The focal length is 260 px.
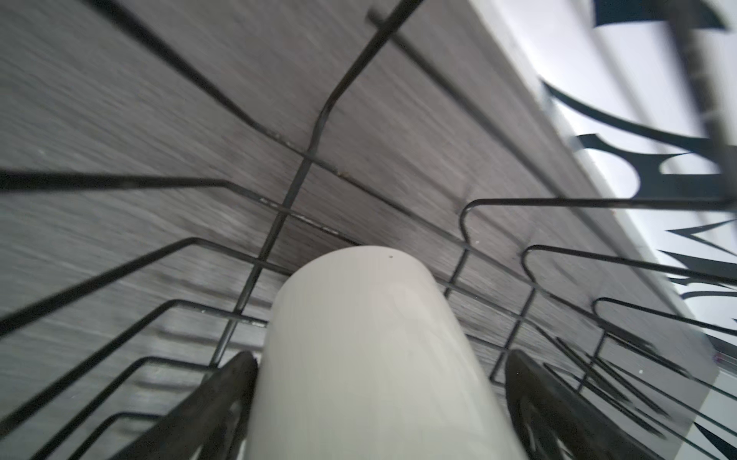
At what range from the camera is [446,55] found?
158 millimetres

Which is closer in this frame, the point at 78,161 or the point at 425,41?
the point at 78,161

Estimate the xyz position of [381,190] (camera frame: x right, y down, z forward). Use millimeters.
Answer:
(4, -18, 157)

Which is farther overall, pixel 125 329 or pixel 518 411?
pixel 125 329

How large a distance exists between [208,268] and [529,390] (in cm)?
14.1

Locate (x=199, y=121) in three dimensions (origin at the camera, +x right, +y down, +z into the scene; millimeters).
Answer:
(-78, -42, 114)

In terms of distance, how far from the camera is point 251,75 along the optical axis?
0.390 ft

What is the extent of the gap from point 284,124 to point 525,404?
145mm

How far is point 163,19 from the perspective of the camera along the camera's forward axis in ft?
0.337

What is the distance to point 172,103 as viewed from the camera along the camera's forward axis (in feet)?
0.357

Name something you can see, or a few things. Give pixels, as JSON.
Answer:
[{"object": "mug", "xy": [359, 338]}]

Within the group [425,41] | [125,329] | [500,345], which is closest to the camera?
[125,329]

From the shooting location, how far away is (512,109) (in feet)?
0.614

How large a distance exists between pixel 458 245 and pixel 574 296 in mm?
173

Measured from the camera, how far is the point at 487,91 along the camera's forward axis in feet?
0.574

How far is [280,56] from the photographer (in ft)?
0.401

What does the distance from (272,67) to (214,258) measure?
0.091m

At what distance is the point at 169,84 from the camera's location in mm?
107
